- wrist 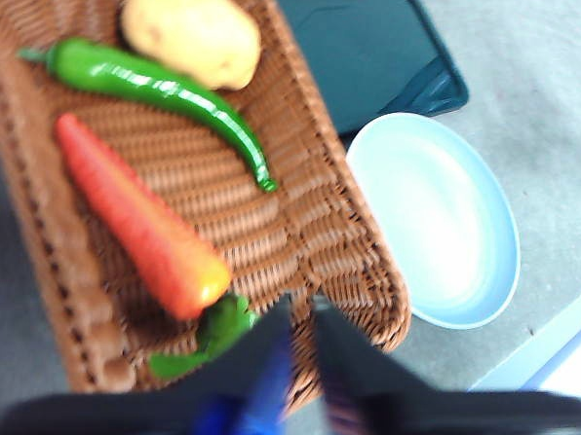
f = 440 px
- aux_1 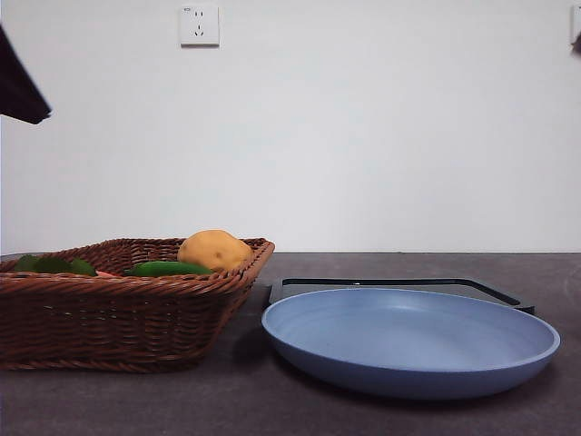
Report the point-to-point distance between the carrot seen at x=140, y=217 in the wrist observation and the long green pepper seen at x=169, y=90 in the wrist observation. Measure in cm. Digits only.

9.6

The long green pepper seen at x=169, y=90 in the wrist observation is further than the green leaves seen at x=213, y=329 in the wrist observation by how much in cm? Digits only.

5.6

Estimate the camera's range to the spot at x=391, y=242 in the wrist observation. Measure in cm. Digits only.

37.8

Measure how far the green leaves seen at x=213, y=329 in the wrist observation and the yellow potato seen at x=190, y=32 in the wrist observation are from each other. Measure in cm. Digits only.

18.5

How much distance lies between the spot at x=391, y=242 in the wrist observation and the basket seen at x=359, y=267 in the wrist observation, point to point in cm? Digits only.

9.3

